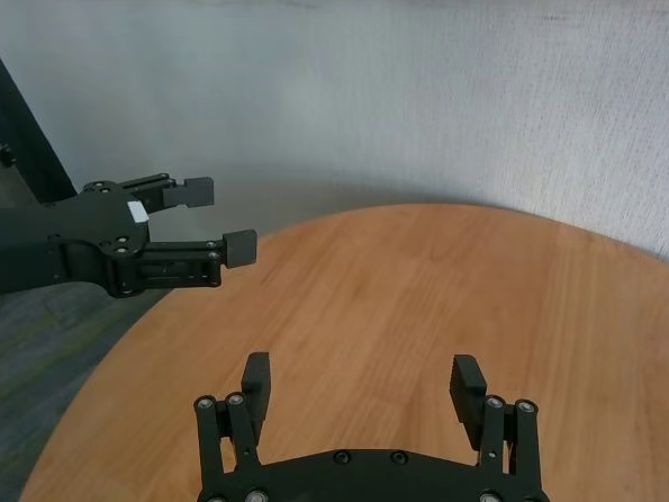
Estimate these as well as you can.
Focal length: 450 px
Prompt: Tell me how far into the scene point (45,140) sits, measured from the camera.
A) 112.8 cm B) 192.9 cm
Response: B) 192.9 cm

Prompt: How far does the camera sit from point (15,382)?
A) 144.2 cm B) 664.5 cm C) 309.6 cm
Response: A) 144.2 cm

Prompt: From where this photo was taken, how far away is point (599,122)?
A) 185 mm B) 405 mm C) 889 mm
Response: B) 405 mm

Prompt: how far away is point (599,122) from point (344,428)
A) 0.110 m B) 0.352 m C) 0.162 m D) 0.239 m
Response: B) 0.352 m

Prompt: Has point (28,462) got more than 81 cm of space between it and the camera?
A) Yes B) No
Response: A) Yes

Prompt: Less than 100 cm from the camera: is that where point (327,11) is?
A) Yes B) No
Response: A) Yes

